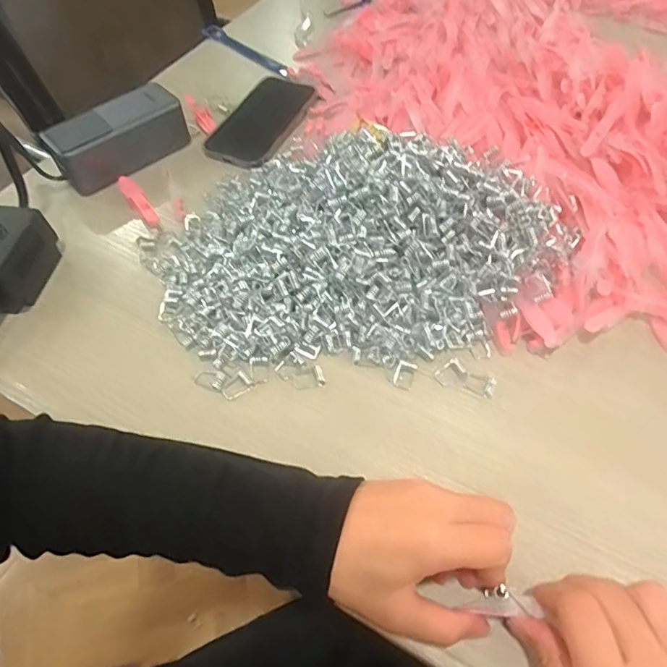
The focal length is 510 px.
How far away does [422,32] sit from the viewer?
0.618 meters

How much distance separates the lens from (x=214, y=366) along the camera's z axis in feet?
1.277

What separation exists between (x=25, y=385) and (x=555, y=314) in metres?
0.412

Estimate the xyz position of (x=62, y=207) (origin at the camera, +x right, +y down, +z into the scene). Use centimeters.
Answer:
(-26.3, -12.2, 49.4)

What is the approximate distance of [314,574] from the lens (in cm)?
26.1

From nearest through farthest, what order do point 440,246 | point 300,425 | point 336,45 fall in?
1. point 300,425
2. point 440,246
3. point 336,45

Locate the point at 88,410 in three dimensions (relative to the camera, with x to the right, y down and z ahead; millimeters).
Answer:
(-182, 57, 380)

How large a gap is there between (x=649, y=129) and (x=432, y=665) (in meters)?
0.470

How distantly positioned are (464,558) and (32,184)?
0.511 meters

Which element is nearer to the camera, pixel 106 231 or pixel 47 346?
pixel 47 346

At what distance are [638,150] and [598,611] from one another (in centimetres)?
39.6

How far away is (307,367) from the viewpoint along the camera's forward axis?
0.387 metres

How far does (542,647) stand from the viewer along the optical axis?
26.0cm

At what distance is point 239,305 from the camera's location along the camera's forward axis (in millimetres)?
399

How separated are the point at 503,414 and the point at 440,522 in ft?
0.432

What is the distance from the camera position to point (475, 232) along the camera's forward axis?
0.405m

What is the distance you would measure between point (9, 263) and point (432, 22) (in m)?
0.552

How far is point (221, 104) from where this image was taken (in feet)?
1.858

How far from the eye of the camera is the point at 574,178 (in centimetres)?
45.4

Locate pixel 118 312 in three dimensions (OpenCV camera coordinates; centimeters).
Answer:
(-17.8, -1.7, 42.3)

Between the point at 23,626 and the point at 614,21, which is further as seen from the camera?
the point at 23,626

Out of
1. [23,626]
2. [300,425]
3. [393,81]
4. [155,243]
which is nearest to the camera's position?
[300,425]

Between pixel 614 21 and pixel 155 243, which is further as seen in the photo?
pixel 614 21
